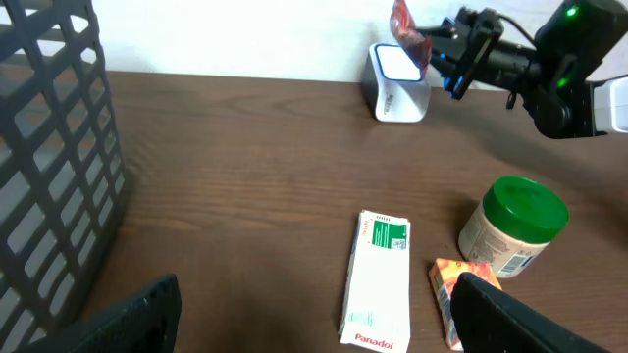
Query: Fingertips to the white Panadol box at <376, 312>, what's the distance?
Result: Something like 0.183 m.
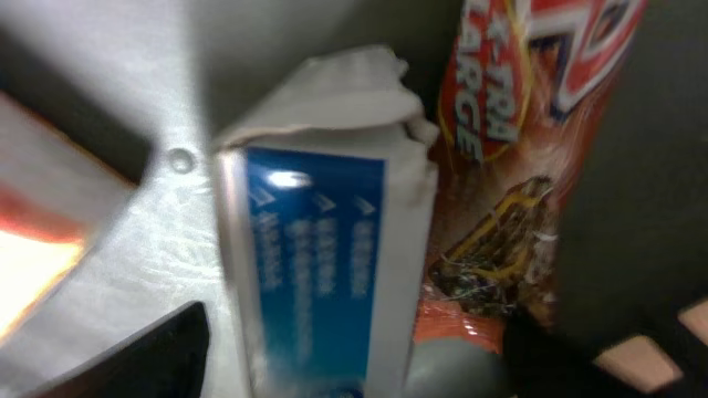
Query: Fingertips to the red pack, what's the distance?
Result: Something like 0.076 m.
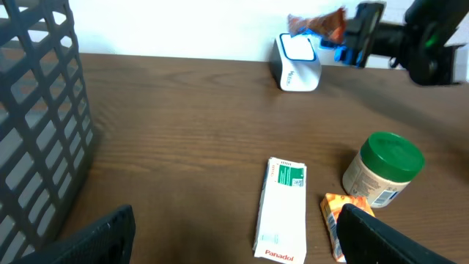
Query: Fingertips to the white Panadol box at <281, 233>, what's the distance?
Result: Something like 0.183 m.
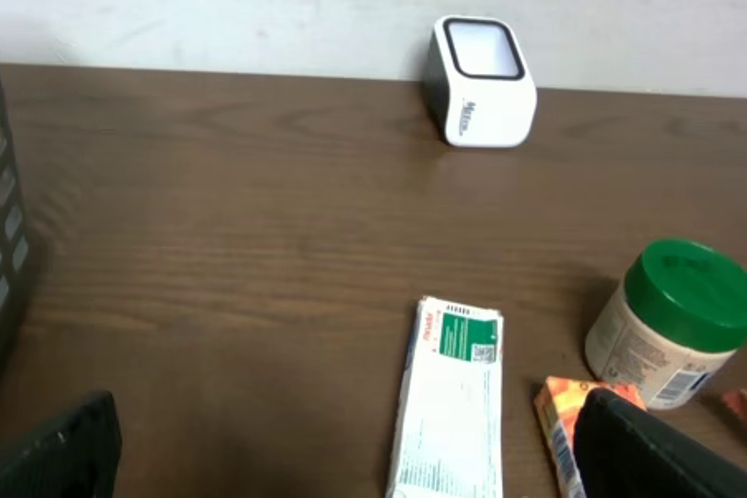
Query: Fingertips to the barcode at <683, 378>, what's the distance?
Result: Something like 0.274 m.
